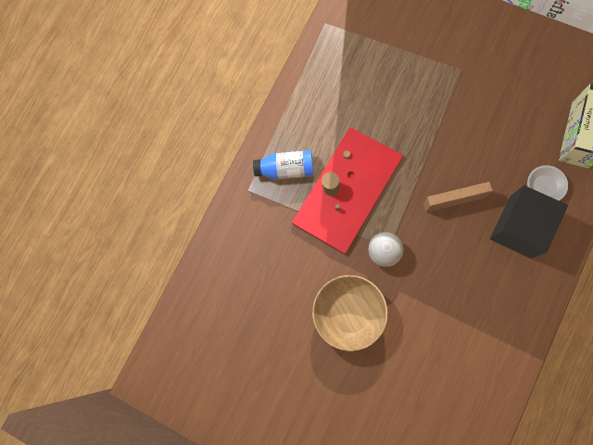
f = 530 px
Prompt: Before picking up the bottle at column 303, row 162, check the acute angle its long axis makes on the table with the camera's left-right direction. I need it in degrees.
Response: Roughly 4°

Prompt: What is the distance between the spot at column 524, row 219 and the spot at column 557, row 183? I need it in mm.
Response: Roughly 135 millimetres

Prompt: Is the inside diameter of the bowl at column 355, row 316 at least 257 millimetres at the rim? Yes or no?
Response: No

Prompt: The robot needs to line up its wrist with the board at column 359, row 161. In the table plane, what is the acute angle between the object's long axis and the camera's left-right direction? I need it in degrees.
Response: Roughly 59°

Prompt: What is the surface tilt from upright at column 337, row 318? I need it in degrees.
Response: Roughly 90°

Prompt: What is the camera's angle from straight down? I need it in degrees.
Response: Roughly 13°

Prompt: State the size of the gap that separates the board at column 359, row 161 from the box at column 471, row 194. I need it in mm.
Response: Roughly 73 millimetres

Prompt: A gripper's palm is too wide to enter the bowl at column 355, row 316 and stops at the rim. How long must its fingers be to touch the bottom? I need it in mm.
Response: Roughly 43 millimetres

